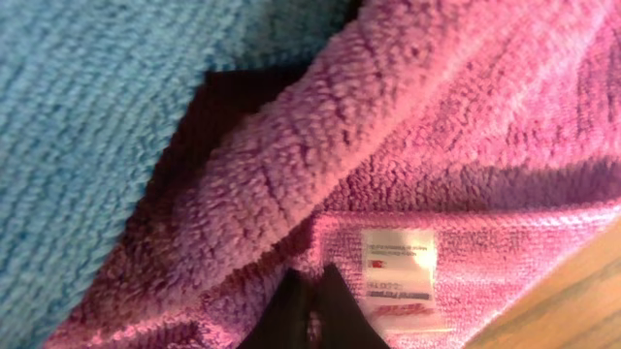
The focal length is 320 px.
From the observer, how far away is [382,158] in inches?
3.37

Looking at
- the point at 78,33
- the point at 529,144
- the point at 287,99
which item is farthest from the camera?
the point at 529,144

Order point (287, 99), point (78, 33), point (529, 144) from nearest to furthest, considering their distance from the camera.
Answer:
point (78, 33) → point (287, 99) → point (529, 144)

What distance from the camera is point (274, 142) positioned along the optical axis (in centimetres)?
6.6

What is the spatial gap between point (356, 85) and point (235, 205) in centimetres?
3.6

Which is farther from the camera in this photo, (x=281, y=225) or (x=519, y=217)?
(x=519, y=217)

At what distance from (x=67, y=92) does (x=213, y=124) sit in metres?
0.03

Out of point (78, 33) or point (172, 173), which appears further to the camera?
point (172, 173)

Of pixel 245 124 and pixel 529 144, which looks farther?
pixel 529 144

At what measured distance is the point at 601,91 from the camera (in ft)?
0.29

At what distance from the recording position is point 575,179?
0.317 feet

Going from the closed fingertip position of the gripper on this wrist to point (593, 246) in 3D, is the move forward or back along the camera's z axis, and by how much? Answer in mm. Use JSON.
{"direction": "forward", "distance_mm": 26}

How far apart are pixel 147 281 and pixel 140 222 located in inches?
0.56

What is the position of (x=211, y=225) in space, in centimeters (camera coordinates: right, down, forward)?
(-2.1, 1.2, 7.0)

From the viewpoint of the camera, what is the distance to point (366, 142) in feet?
0.23

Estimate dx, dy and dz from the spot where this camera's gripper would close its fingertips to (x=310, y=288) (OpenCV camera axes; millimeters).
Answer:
(1, -6, -15)

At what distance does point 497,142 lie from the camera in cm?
9.0

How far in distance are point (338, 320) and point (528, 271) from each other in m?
0.07

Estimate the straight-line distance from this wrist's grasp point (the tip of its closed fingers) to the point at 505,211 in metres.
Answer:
0.07

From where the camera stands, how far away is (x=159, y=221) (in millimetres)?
72

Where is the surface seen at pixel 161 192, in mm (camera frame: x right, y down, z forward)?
(-34, 5, 74)

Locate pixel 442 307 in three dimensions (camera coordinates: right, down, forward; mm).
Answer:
(43, 43, 100)

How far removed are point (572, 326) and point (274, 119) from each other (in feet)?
0.49

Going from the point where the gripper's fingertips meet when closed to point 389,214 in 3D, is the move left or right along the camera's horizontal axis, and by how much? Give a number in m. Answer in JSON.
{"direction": "right", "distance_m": 0.024}

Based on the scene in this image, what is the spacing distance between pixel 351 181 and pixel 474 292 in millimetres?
55

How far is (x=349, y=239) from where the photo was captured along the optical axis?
0.09 meters

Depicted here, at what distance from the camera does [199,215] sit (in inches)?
2.74
